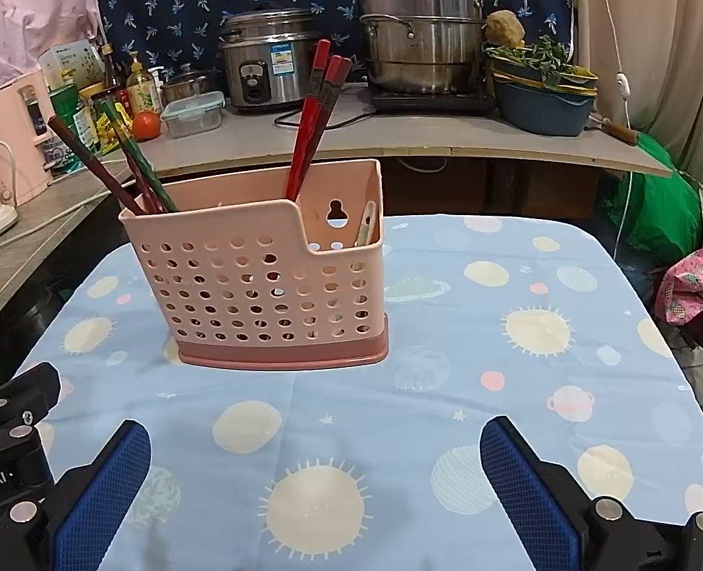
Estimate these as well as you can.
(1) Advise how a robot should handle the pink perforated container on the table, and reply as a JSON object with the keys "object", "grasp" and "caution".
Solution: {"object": "pink perforated utensil holder", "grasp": "pinch one upper wall at the rim, away from the chopsticks, and lift slowly", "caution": "keep it upright so the chopsticks do not fall out, and avoid squeezing the plastic too hard"}
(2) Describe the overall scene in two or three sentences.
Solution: A pink perforated utensil holder with chopsticks in it stands on a table covered by a light blue cloth printed with suns, planets and stars. Behind it, a kitchen counter holds a rice cooker, a large metal pot, bottles, a clear plastic container and a blue basin with greens. Two blue-padded gripper fingers reach in from the bottom of the view.
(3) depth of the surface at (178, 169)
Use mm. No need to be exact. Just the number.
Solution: 673
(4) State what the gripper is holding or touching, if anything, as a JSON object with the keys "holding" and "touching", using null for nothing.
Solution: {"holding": null, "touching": null}
